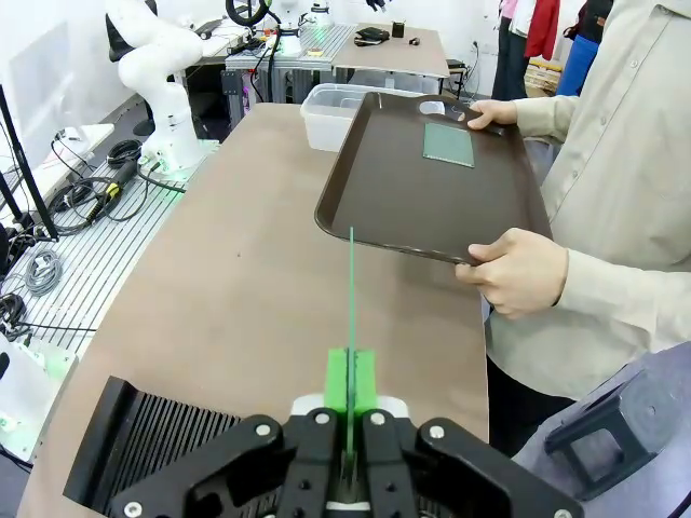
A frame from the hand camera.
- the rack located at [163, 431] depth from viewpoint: 0.41 metres
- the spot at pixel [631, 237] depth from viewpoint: 0.38 metres
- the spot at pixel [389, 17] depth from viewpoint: 2.77 metres
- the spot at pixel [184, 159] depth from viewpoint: 1.03 metres
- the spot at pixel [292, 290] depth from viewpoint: 0.60 metres
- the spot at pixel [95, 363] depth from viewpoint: 0.49 metres
